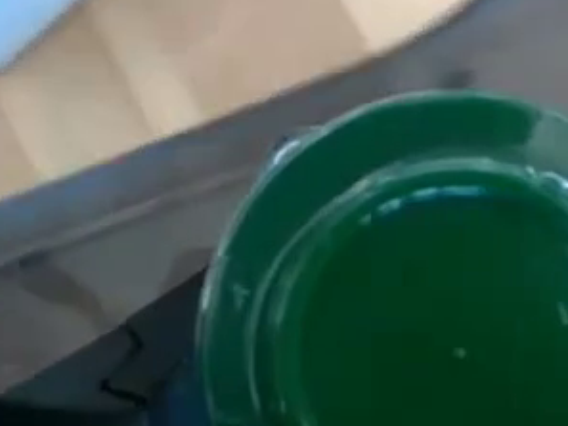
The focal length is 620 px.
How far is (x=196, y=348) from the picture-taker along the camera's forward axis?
7.1 centimetres

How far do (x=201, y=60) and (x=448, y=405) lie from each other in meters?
0.128

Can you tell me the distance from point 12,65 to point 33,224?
43mm

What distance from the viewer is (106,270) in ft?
0.552

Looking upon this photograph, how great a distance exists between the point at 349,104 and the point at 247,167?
0.031 metres

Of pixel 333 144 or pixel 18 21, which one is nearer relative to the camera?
pixel 333 144

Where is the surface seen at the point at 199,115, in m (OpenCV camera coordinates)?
(-0.022, -0.026, 0.166)

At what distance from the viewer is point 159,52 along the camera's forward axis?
166 mm

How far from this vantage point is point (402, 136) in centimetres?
6.4

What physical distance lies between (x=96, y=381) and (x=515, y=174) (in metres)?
0.045

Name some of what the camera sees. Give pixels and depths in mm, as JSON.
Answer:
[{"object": "green lid", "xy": [465, 304], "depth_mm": 57}]

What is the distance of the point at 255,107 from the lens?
0.164 m

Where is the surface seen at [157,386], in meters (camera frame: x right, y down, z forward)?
(-0.012, 0.017, 0.064)

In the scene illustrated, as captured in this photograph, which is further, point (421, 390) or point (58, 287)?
point (58, 287)

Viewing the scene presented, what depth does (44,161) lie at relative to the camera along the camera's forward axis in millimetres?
171

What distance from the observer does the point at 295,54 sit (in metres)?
0.163

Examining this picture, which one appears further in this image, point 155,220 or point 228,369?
point 155,220

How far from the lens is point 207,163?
0.544 feet
